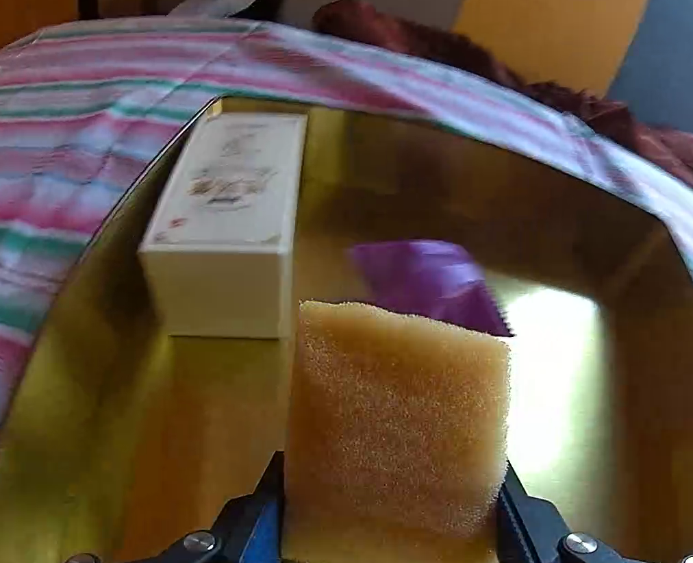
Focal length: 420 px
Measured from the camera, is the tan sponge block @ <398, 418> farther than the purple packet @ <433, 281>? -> No
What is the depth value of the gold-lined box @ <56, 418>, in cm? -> 11.1 cm
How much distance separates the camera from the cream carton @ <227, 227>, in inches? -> 5.5 in
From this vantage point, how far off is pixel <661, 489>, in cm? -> 14.7 cm
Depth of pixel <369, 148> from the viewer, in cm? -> 22.0 cm
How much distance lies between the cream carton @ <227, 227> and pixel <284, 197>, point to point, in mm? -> 25 mm
